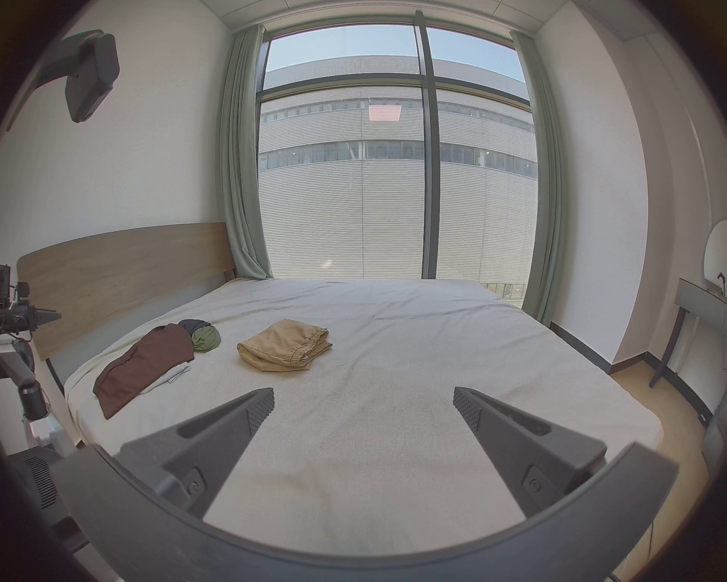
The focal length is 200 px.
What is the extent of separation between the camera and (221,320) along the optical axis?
0.770 m

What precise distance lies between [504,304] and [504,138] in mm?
1401

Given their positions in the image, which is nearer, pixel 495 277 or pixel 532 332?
pixel 532 332

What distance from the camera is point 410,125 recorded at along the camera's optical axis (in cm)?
124.5

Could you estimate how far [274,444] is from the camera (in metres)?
0.299

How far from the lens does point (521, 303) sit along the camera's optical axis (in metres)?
1.496

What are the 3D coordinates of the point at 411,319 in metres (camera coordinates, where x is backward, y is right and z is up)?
(-0.808, 0.208, -0.112)

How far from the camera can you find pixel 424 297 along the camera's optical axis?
41.53 inches

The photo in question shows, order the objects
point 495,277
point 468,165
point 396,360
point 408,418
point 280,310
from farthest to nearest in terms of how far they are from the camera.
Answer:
point 495,277 > point 468,165 > point 280,310 > point 396,360 > point 408,418

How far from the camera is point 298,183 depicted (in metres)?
1.405

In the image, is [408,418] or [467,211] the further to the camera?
[467,211]

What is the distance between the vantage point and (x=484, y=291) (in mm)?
1145

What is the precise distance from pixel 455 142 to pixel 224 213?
1.855m

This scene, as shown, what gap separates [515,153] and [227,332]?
7.493 feet

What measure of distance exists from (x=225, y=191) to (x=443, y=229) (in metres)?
1.694

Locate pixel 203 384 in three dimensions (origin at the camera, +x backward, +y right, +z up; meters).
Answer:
(-0.421, -0.441, -0.254)

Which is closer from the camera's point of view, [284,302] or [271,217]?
[284,302]

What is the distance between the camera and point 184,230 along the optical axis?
96.7cm

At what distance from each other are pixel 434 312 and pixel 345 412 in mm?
634

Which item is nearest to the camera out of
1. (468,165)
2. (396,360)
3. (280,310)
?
(396,360)

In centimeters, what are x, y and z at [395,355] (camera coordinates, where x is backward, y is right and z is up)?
(-57.1, 10.1, -19.0)

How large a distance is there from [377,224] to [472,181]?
82.9 centimetres

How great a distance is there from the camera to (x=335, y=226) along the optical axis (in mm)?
1514
